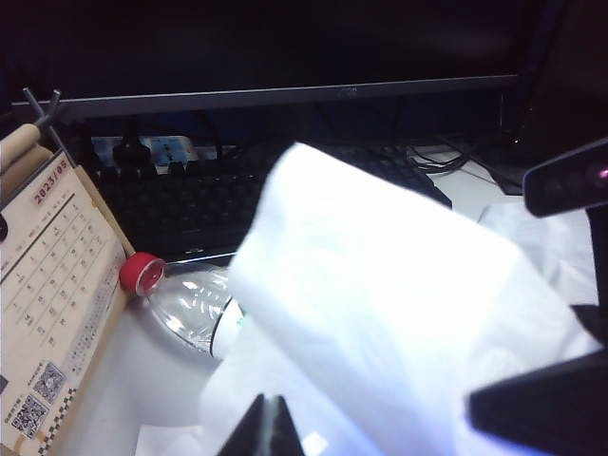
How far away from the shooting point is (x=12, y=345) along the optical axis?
0.773 feet

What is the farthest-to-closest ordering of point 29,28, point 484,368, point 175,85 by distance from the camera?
point 175,85 > point 29,28 > point 484,368

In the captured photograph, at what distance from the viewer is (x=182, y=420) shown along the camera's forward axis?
0.977 ft

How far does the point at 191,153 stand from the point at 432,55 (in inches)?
12.25

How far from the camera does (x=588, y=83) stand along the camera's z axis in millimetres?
596

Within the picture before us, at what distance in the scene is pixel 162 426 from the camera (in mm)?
293

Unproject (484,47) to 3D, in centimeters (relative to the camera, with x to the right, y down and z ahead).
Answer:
(21.5, -22.8, 54.4)

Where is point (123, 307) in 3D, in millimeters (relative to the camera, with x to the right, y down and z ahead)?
(-154, 63, 352)

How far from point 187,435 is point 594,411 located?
9.73 inches

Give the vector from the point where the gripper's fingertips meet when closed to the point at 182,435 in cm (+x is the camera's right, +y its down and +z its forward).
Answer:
(-7.7, 9.9, 19.3)

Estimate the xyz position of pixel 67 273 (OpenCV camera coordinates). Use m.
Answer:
(-0.160, 0.029, 0.285)

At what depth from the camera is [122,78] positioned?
1.146 ft

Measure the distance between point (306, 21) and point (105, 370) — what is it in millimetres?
342

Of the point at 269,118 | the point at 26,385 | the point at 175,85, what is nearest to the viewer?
the point at 26,385

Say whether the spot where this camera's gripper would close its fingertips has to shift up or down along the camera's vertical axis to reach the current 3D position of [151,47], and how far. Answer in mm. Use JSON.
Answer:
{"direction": "up", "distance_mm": 184}

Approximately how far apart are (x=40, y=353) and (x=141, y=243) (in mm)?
141

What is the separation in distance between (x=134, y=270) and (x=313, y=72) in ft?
0.84

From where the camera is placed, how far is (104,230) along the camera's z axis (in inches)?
12.92

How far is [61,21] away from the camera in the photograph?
307mm

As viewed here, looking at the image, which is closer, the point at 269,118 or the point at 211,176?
the point at 211,176

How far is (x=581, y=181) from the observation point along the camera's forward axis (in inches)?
6.93

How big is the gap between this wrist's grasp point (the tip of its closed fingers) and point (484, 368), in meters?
0.07

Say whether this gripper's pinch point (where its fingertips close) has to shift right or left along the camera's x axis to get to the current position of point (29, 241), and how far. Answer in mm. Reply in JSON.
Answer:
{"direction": "left", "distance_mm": 159}

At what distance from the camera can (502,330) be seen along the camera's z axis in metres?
0.13

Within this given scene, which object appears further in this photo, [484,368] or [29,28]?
[29,28]

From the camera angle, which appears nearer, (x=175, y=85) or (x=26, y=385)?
(x=26, y=385)

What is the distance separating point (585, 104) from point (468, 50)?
0.22 metres
